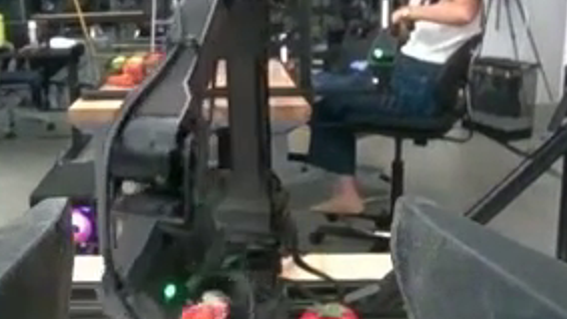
Depth-wise, the spot at [133, 293] or the spot at [383, 115]: which comes first?
The spot at [133, 293].
Which has the lower depth value, the spot at [203, 235] or the spot at [15, 7]?
The spot at [203, 235].
Which is further off, the spot at [201, 285] or the spot at [177, 153]?
The spot at [201, 285].
camera to the spot at [173, 317] distance pls
I need it in inches. A rough figure will do.
21 in.
Estimate, in the real 3D scene, the distance from the spot at [133, 293] to the spot at [15, 7]. I need it in inches. A rough figure will do.
180 in.
How far is the spot at [173, 317] away from the spot at [177, 153]? I need it in inches. A rough figure will do.
5 in.
